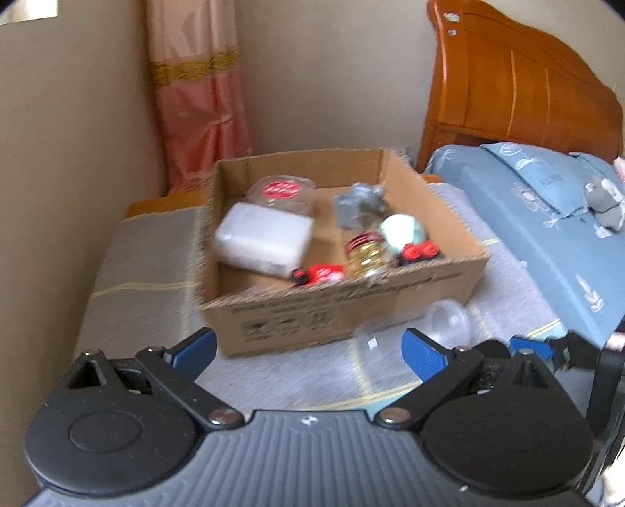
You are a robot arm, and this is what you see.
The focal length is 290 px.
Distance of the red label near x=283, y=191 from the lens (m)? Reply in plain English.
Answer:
Measured from the camera, the red label near x=283, y=191 is 0.330 metres away.
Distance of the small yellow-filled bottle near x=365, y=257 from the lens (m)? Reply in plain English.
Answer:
Measured from the camera, the small yellow-filled bottle near x=365, y=257 is 0.259 metres away.
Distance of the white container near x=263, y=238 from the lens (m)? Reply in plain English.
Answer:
Measured from the camera, the white container near x=263, y=238 is 0.263 metres away.
